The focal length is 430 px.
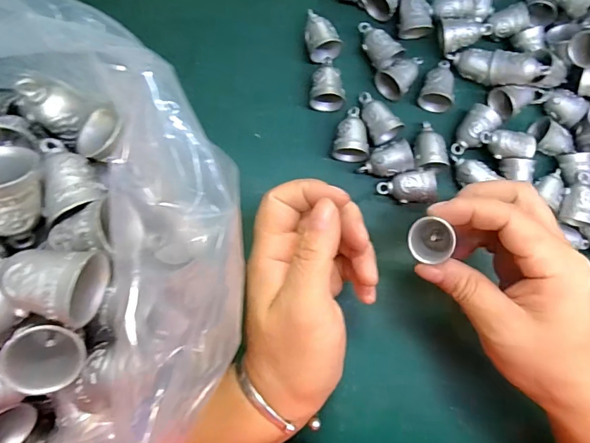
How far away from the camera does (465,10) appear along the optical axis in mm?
303

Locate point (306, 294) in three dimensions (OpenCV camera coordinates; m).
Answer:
(0.006, 0.034, 0.204)

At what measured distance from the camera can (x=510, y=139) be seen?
0.955 feet

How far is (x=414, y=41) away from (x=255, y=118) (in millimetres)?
135

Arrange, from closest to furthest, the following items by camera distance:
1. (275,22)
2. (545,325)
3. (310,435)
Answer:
(545,325) < (310,435) < (275,22)

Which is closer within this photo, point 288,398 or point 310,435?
point 288,398

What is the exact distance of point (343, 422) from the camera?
0.292 metres

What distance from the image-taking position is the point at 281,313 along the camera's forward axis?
0.205 meters

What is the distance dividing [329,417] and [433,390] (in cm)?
7.3

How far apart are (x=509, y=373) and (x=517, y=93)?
7.58 inches

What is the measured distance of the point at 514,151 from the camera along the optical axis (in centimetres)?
29.1

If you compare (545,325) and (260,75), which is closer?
(545,325)

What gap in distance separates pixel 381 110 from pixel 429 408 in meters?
0.206

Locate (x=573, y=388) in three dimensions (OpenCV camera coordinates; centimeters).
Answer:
(13.7, 8.2, 21.0)

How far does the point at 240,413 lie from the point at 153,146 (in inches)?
5.64

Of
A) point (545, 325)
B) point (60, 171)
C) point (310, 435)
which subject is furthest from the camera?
point (310, 435)

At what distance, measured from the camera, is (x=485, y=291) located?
22.6cm

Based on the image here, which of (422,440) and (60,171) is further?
(422,440)

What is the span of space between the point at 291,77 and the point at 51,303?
0.744ft

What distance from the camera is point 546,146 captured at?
0.301 meters

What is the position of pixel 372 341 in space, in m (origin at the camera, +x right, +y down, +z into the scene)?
(0.053, 0.081, 0.300)

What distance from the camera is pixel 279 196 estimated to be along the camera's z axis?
0.755ft

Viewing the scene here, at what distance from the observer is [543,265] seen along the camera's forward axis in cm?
20.6
